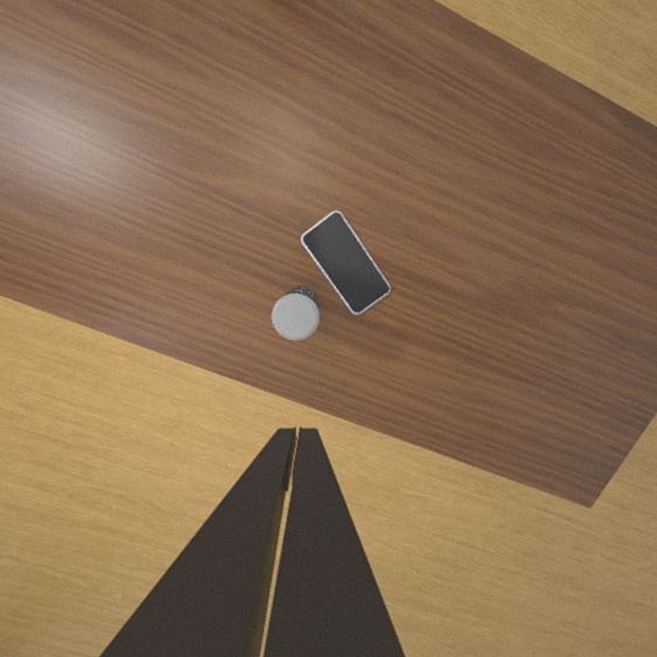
Please tell me the depth of the can seen at (296, 314) as seen from the camera. Roughly is fine.
319 mm

The phone seen at (346, 262) is how far from the camera? Roughly is fine.
433 mm

Camera distance of the point at (239, 229)? Roughly is fine.
425 mm

distance camera the point at (463, 449)
Roughly is fine.
519 mm

